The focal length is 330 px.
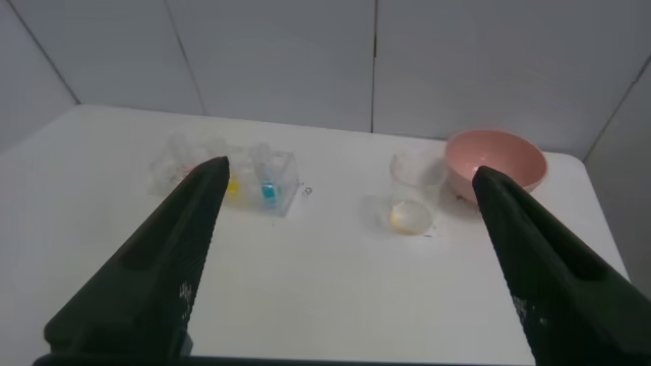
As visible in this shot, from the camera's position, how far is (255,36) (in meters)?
0.618

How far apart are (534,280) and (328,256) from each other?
420mm

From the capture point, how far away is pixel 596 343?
0.212 ft

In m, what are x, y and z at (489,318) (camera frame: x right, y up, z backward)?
(0.208, -0.165, -0.409)

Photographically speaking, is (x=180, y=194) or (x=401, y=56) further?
(x=401, y=56)

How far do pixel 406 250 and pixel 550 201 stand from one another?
26.3 cm

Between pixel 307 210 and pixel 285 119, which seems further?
pixel 285 119

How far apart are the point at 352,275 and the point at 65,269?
451mm

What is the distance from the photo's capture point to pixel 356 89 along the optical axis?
25.16 inches

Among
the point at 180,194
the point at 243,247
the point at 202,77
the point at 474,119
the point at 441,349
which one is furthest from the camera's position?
the point at 202,77

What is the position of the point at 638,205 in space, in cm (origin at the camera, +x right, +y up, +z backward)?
(49.8, -3.0, -51.6)

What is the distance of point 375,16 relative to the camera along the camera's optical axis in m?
0.536

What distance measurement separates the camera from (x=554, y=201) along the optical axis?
1.753 ft

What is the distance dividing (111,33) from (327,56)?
47.9 cm

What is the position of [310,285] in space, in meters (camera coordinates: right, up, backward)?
(-0.017, -0.138, -0.464)

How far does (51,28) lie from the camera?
73.7 centimetres

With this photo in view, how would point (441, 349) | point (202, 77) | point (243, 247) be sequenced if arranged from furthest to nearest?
point (202, 77) → point (243, 247) → point (441, 349)

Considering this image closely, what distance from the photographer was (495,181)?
107 millimetres

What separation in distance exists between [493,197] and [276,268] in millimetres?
419

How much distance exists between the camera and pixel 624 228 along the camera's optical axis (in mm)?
538

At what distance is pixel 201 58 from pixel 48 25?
38.1 cm

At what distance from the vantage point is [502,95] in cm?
56.7

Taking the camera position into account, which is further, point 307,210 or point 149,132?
point 149,132
